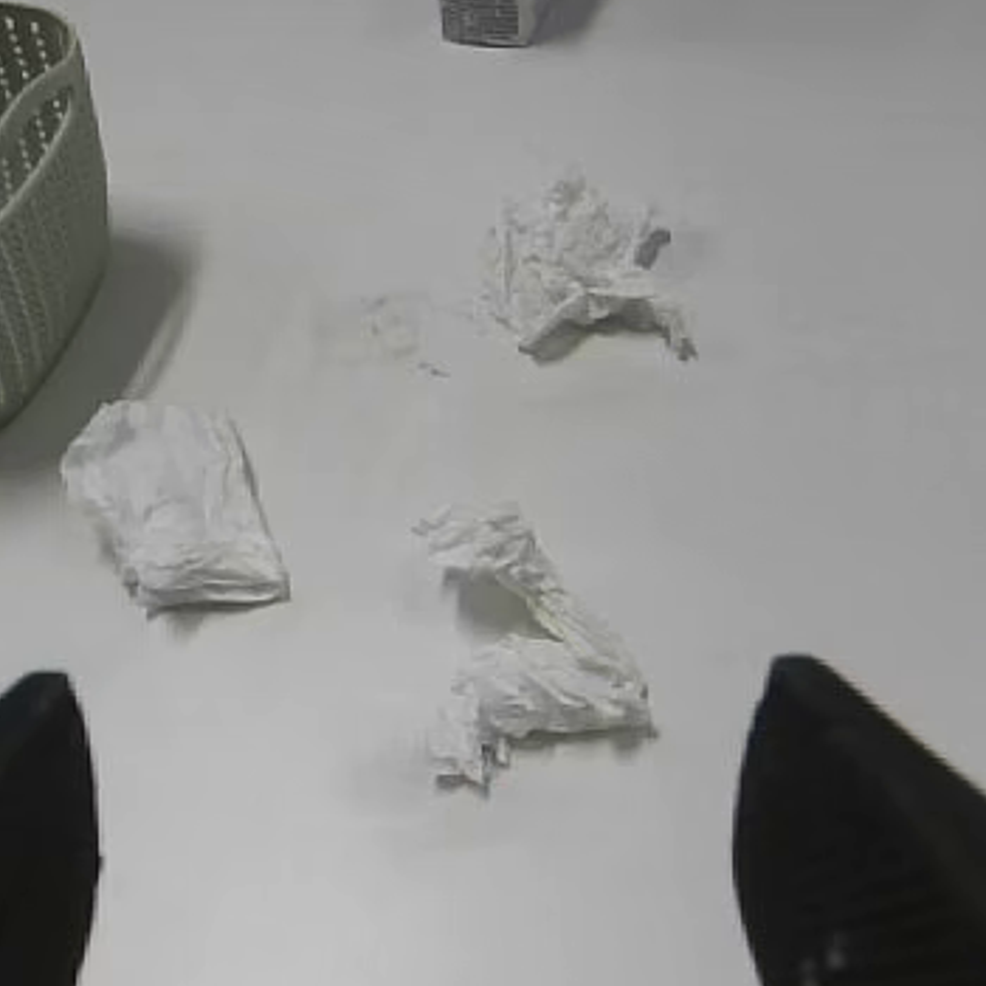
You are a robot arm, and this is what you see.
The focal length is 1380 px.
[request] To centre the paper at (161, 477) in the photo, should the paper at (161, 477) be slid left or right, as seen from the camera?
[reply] right
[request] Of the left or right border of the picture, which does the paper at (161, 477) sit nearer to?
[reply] left
